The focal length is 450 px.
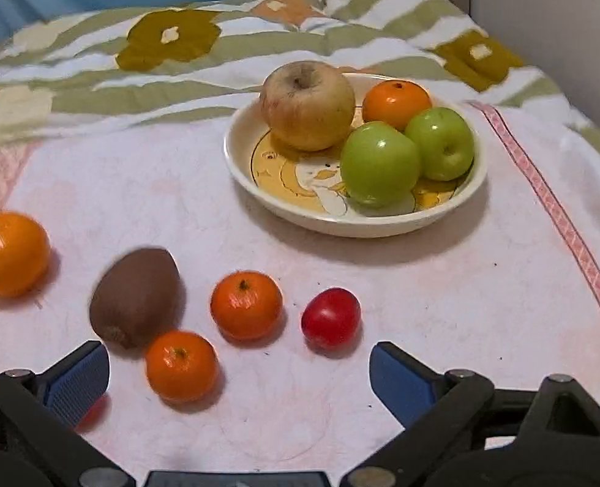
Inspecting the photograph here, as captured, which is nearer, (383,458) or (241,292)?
(383,458)

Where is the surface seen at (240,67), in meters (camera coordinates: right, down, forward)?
(-0.109, -0.345, 0.843)

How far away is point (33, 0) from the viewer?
1251 millimetres

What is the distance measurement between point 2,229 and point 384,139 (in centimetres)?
25.6

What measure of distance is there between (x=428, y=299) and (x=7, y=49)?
1.43 meters

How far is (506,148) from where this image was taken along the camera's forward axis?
1.216 ft

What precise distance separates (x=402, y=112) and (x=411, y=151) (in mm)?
70

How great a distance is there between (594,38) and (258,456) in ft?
3.63

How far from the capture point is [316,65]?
1.094 feet

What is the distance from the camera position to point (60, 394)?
0.308ft

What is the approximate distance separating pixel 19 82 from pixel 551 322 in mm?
1138

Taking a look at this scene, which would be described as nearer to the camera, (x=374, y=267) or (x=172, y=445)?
(x=172, y=445)

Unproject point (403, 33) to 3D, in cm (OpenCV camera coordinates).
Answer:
(26.5, -50.3, 100.6)

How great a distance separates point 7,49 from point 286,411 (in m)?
1.43

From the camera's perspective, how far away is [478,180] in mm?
287

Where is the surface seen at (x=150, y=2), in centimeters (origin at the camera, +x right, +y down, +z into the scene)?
(-49.4, -84.1, 136.3)

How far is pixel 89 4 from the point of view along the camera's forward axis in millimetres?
1313

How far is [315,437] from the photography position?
0.690 feet

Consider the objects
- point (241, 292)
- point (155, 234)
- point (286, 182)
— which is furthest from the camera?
point (286, 182)

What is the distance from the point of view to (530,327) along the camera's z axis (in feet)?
0.81

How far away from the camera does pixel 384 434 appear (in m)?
0.21

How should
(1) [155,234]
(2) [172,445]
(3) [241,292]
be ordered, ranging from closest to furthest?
(2) [172,445]
(3) [241,292]
(1) [155,234]

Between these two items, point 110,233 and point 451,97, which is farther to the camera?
point 451,97
